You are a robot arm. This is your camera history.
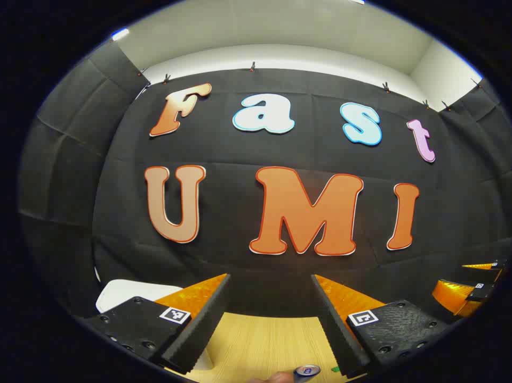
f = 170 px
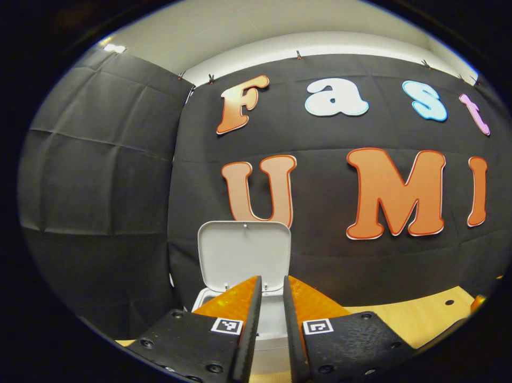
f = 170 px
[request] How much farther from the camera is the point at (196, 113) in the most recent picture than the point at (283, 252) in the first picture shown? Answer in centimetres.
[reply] 36.1
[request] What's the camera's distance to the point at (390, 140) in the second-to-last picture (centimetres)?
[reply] 52.9
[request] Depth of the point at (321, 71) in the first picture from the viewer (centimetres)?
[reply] 71.9
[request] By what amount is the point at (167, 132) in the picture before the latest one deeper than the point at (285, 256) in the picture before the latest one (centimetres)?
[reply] 15.4
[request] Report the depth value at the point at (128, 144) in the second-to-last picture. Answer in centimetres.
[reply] 68.4
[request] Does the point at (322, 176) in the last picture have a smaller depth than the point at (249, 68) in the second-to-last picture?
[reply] Yes
